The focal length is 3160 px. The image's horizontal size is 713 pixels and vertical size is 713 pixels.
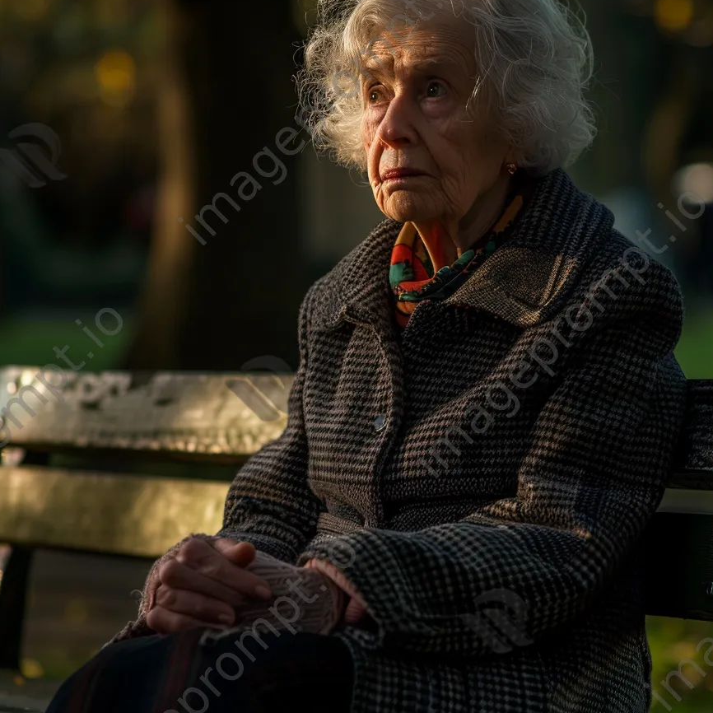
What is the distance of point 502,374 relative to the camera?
18.8ft

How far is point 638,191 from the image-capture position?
2608cm

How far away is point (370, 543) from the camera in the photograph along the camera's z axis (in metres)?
5.07

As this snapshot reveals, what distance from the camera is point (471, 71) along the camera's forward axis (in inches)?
243

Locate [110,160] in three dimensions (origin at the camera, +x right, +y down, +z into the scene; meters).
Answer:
(-5.83, -4.64, 74.96)

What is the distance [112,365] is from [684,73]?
28398 mm

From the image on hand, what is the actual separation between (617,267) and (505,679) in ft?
2.89

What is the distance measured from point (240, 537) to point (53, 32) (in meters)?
50.2

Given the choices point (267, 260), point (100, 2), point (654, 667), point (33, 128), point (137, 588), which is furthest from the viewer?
point (33, 128)

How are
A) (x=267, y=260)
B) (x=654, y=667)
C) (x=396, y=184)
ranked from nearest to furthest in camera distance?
(x=396, y=184), (x=654, y=667), (x=267, y=260)

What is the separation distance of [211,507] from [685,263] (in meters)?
55.1

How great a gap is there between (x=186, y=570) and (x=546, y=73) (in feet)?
4.78

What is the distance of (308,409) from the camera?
255 inches

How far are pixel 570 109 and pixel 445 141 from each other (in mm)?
305

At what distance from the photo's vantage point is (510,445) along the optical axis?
18.6 feet

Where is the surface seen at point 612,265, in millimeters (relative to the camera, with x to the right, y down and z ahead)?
(465, -166, 5757)

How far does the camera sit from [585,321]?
5.59 metres

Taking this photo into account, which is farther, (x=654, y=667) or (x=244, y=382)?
(x=654, y=667)

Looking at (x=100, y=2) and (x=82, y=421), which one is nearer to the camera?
(x=82, y=421)

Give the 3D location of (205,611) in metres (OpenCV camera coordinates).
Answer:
(-0.25, 0.42, 5.26)

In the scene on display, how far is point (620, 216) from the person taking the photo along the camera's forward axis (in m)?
25.4

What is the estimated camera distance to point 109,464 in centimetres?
1910

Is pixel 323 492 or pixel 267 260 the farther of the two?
pixel 267 260
